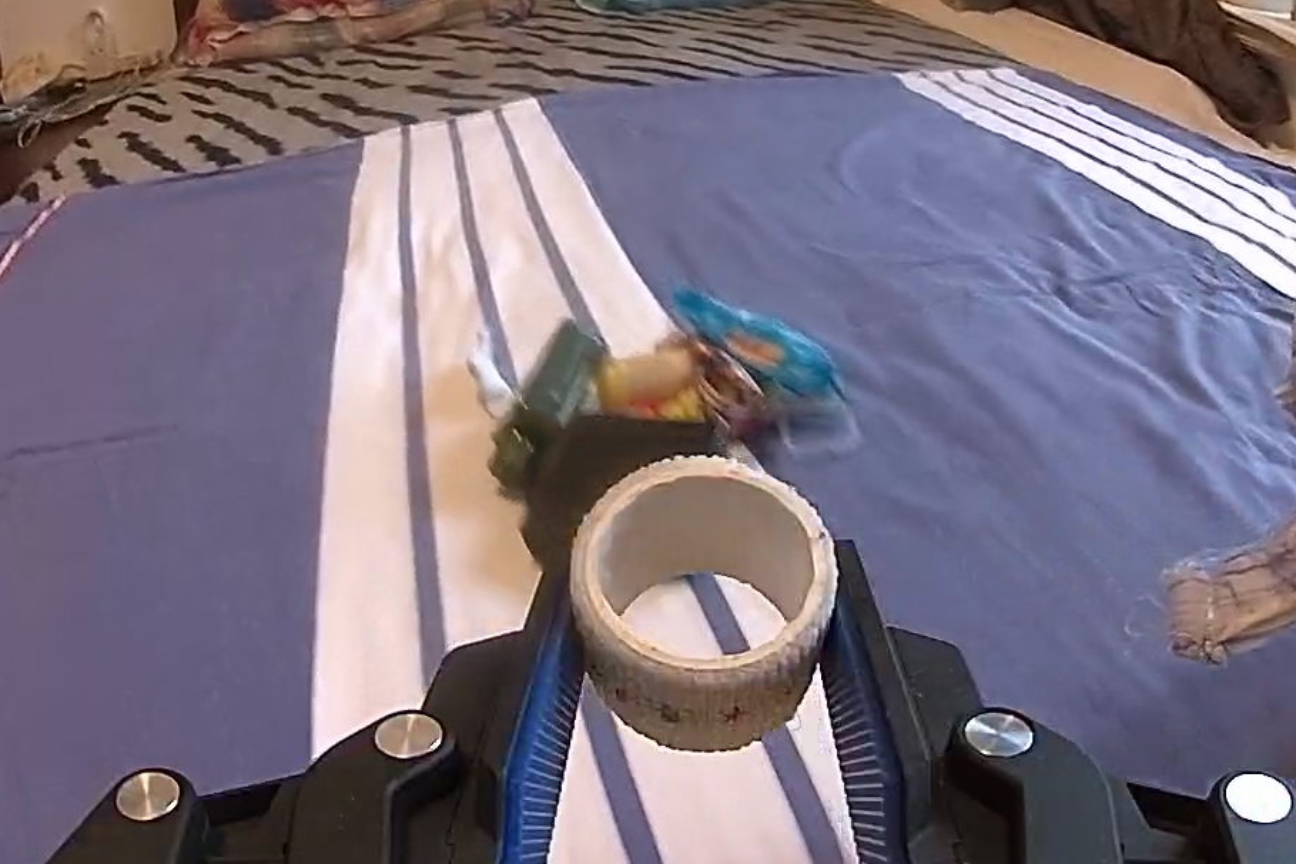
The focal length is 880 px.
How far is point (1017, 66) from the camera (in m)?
1.148
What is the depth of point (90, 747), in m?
0.246
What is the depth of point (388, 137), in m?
0.894
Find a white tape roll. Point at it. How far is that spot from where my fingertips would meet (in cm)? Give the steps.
Where the fingertips would meet: at (706, 581), depth ≈ 13.1 cm
White tape roll: at (669, 522), depth ≈ 12.1 cm
Forward = object depth - fingertip depth = 12.1 - 13.1 = -1.0 cm
Right of the fingertips ≈ -0.5 cm
Down from the fingertips ≈ -1.1 cm
Distance = √(forward² + right² + down²) = √((-1.0)² + (-0.5)² + (-1.1)²) = 1.6 cm
